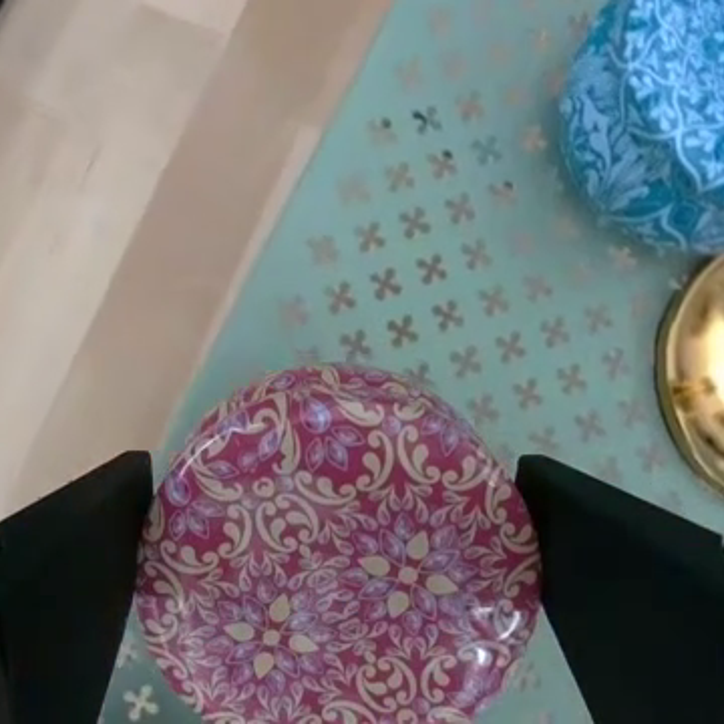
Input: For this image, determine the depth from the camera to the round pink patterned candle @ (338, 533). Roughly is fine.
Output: approximately 0.10 m
